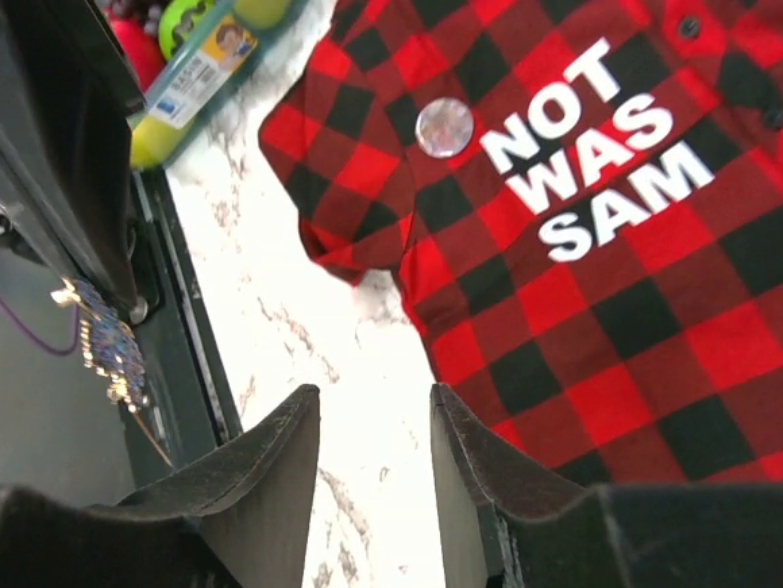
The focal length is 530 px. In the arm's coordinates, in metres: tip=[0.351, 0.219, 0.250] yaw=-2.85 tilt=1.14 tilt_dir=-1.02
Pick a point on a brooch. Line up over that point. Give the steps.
Brooch: at (443, 127)
Where the gripper would land: (548, 416)
Gap right in the picture ≈ -0.065 m
Gap up in the picture ≈ 0.219 m
Picture right, in the arm's axes = (cos(yaw), sin(yaw)) = (cos(-2.85), sin(-2.85)) = (-0.958, -0.287)
Picture up, in the arm's axes = (-sin(yaw), cos(yaw)) = (0.287, -0.958)
Move = gap right × picture right + gap up × picture up = -0.065 × (-0.958, -0.287) + 0.219 × (0.287, -0.958) = (0.125, -0.191) m
Goal = tip + move = (0.351, 0.219) + (0.125, -0.191) = (0.476, 0.028) m
Length of the move = √(0.125² + (-0.191)²) = 0.228 m
Already lined up (within 0.02 m)? 0.228 ≥ 0.02, so no
